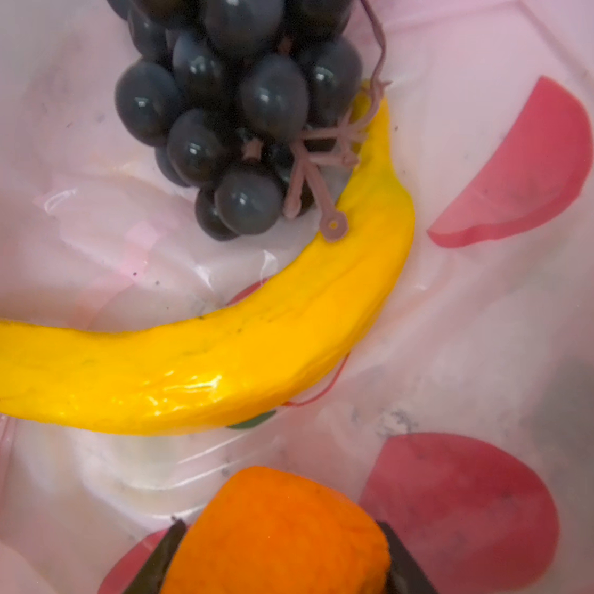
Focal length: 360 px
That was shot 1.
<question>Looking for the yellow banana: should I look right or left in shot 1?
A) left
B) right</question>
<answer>A</answer>
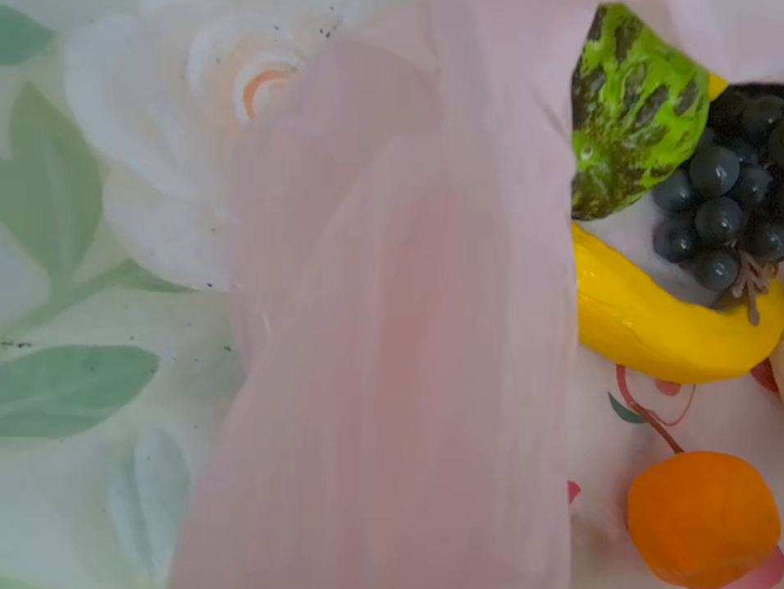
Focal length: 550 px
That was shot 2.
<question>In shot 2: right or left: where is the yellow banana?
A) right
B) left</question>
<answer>A</answer>
